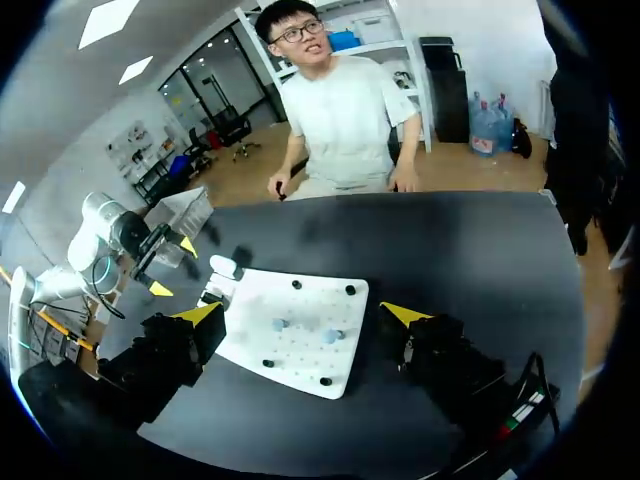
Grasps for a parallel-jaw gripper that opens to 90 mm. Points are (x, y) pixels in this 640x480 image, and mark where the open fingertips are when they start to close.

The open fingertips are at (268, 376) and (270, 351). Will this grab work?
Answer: Yes

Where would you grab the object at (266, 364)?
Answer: [[269, 375], [271, 353]]

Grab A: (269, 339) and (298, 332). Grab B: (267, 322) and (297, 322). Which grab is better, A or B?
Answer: B

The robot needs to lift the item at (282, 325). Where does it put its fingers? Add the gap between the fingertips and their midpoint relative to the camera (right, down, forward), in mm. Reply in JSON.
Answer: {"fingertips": [[267, 327], [297, 321]], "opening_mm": 47, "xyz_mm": [-37, 125, 269]}

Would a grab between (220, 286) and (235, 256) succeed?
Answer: Yes

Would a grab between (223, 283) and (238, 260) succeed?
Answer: Yes

